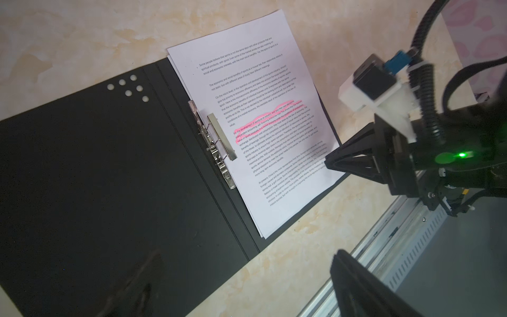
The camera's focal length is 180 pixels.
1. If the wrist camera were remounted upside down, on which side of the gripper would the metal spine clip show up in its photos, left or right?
right
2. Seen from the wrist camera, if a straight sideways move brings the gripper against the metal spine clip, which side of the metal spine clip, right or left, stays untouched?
left
